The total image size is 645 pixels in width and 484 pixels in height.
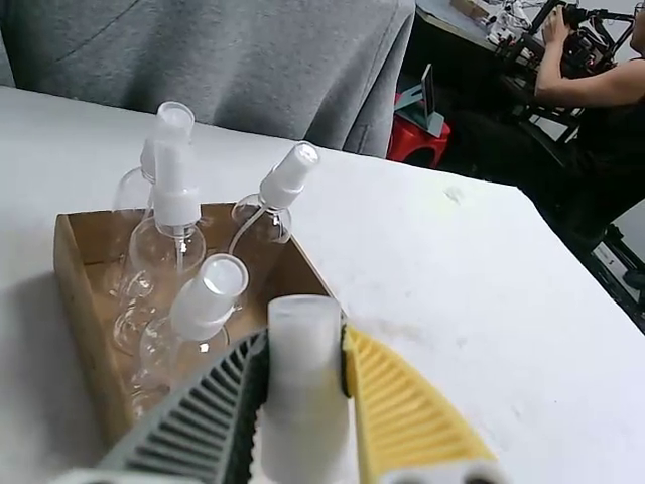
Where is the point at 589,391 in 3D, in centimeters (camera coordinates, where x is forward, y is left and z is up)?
(45.5, -26.4, -14.8)

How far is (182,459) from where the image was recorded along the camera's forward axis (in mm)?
79

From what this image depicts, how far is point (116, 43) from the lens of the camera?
1.320 feet

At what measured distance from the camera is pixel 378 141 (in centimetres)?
62.7

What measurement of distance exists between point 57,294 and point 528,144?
57.99 inches

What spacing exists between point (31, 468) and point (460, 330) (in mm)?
349

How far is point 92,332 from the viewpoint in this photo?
24.3 centimetres

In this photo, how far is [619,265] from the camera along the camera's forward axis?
1.650 metres

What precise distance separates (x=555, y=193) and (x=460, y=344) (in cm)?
120.2

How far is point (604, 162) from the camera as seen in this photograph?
4.332 feet

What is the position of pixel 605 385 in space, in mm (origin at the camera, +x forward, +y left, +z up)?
(473, -291, -148)

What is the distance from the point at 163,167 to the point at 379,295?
25.8cm

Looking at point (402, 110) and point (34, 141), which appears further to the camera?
point (402, 110)

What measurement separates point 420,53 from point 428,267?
1.362 metres

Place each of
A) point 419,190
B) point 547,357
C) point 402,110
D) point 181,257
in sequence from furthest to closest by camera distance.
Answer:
point 402,110 > point 419,190 > point 547,357 > point 181,257

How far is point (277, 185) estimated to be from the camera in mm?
263

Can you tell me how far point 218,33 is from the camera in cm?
41.7

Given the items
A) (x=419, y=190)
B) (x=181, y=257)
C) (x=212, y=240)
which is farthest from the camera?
(x=419, y=190)

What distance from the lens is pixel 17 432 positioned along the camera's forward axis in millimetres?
241

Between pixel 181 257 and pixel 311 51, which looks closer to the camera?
pixel 181 257

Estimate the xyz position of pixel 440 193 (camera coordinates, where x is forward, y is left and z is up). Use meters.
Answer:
(0.615, -0.158, 0.067)

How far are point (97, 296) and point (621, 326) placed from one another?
59.5 centimetres

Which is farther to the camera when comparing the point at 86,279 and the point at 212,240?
the point at 212,240
